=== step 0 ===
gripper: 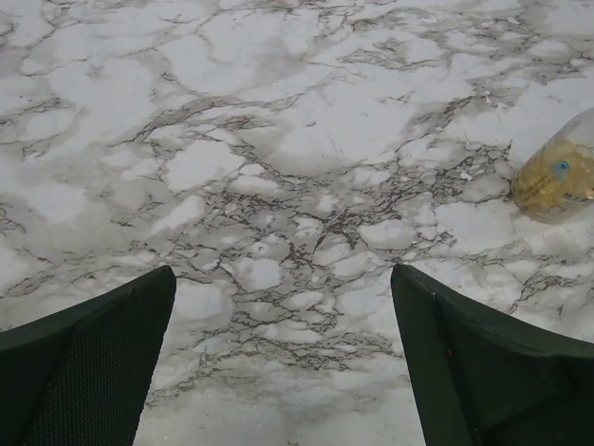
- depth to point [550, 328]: 24 cm
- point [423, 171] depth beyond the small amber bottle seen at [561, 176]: 5 cm
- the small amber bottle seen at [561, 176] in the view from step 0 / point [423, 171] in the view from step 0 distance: 9 cm
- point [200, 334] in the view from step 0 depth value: 23 cm
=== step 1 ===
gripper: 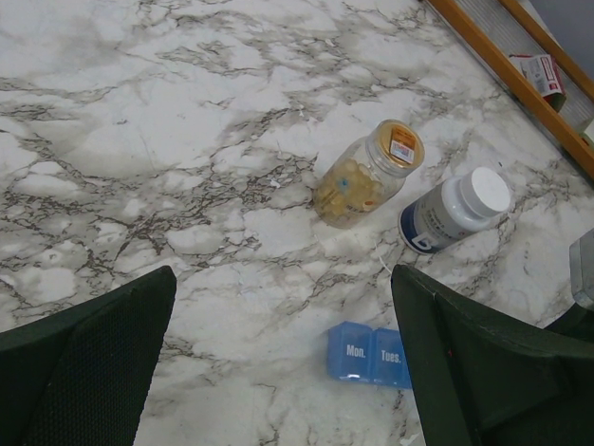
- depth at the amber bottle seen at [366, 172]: 26 cm
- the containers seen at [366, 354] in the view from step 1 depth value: 26 cm
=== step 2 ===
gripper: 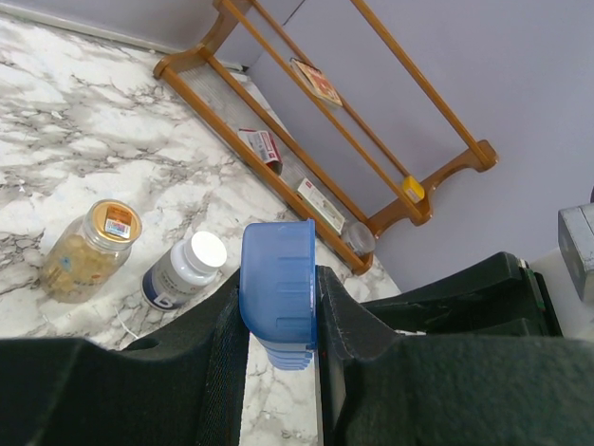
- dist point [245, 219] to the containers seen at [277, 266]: 45 cm
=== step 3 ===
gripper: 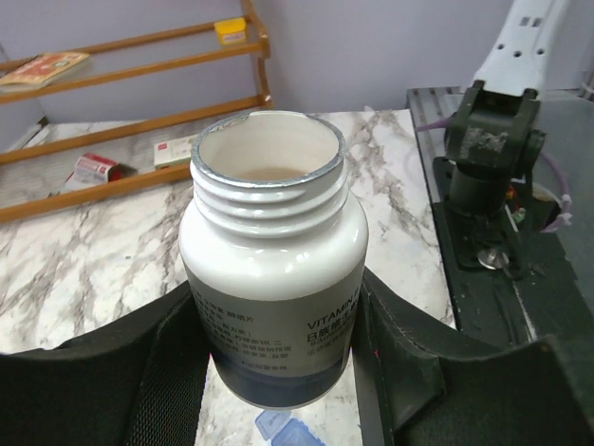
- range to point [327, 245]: 9 cm
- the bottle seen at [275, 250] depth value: 8 cm
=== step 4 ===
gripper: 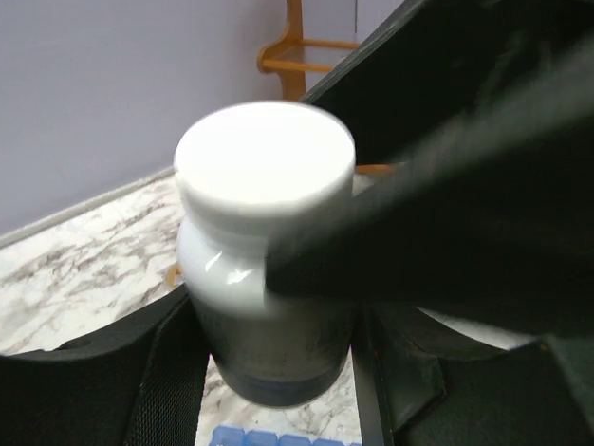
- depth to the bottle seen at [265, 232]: 7 cm
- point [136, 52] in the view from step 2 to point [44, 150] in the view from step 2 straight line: 29 cm
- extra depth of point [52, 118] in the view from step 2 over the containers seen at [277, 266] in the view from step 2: 30 cm
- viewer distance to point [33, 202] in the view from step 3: 51 cm
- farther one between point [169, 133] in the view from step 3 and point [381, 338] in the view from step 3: Point [169, 133] in the view from step 3
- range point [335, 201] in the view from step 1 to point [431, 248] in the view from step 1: 10 cm
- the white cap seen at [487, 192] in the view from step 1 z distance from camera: 28 cm
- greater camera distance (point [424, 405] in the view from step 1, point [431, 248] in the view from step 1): Point [431, 248] in the view from step 1
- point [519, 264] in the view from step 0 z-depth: 25 cm
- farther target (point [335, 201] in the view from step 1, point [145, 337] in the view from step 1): Point [335, 201] in the view from step 1
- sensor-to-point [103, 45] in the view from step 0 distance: 33 cm
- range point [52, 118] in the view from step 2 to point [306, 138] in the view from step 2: 55 cm
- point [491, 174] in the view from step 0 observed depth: 29 cm
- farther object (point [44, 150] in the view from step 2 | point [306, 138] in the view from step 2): Point [306, 138] in the view from step 2
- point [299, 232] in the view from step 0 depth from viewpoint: 26 cm
